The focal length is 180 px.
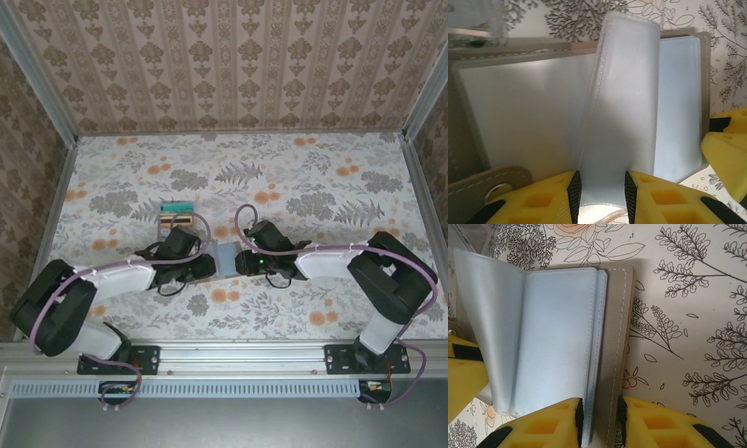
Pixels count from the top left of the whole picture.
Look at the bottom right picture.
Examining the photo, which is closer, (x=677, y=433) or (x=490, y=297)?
(x=677, y=433)

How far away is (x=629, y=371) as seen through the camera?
94mm

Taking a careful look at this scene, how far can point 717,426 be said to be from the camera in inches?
2.99

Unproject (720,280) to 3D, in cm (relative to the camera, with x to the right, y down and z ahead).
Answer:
(5.2, -2.4, 7.6)

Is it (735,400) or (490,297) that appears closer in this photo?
(735,400)

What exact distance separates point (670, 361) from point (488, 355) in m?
0.101

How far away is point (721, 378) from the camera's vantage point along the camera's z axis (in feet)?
0.249

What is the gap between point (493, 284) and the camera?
0.319ft

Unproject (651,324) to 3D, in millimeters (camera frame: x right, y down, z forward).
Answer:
(26, -6, 89)

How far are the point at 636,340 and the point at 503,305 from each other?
0.077 meters

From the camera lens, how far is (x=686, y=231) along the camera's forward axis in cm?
8.3

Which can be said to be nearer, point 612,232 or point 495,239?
point 612,232

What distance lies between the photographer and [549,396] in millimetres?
104

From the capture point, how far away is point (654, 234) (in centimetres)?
8.9

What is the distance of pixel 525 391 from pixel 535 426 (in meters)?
0.049

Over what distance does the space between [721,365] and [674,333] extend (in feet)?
0.075

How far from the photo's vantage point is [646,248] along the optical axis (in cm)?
9.1

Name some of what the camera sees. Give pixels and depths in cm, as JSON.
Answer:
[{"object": "grey-brown cover", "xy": [613, 340], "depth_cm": 8.9}, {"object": "sleeves", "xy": [557, 340], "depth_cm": 10.1}]
